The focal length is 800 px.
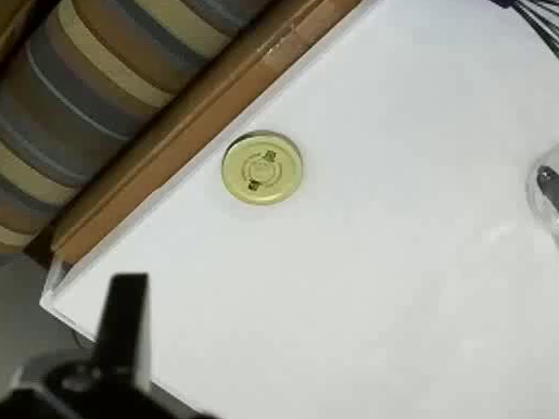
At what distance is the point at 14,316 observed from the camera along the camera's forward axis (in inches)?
50.66

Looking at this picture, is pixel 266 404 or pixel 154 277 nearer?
pixel 154 277

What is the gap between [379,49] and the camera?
61.1cm

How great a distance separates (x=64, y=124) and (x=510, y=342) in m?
0.465

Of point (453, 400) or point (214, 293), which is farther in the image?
point (453, 400)

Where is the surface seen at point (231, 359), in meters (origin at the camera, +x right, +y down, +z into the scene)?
(-0.048, 0.148, 0.781)

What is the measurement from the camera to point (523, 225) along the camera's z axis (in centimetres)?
70.1

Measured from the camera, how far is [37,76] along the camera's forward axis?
68.3 centimetres

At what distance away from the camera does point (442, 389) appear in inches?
31.84

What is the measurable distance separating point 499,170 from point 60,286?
41.6 cm

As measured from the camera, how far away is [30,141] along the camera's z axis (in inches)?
27.68

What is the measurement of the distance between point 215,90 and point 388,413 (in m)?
0.383

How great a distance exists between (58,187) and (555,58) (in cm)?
44.1

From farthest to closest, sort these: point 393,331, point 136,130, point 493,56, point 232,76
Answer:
point 393,331 → point 136,130 → point 232,76 → point 493,56

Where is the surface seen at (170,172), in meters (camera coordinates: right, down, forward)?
(-0.098, -0.033, 0.706)

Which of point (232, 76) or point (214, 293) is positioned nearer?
point (232, 76)

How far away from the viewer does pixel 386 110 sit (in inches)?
25.11

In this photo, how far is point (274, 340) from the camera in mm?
768

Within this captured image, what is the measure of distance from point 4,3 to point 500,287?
0.508 meters

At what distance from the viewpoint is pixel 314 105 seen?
0.635 meters

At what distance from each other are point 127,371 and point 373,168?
1.836ft

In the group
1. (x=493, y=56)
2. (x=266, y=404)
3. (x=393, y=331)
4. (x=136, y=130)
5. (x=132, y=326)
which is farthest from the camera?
(x=266, y=404)

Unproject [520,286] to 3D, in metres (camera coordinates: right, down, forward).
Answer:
(0.217, 0.069, 0.738)
